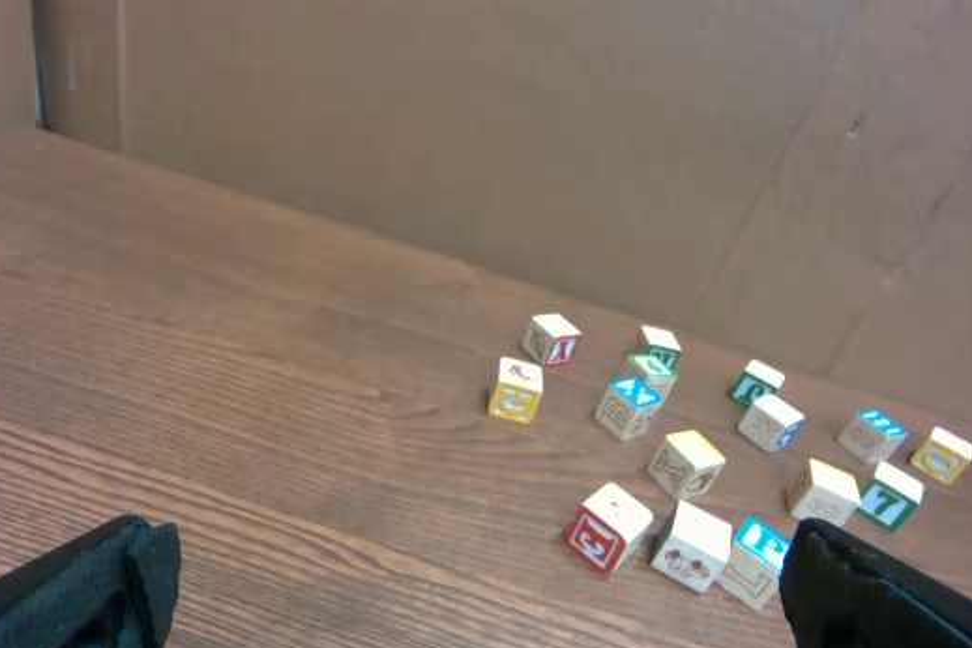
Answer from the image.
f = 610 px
How far ahead of the fingertips, along the approach axis, is the butterfly cube at (611, 523)?
Options: 16 centimetres | 28 centimetres
16 centimetres
does the gripper need to shift right to line up with the butterfly cube at (611, 523)
Options: Yes | No
Yes
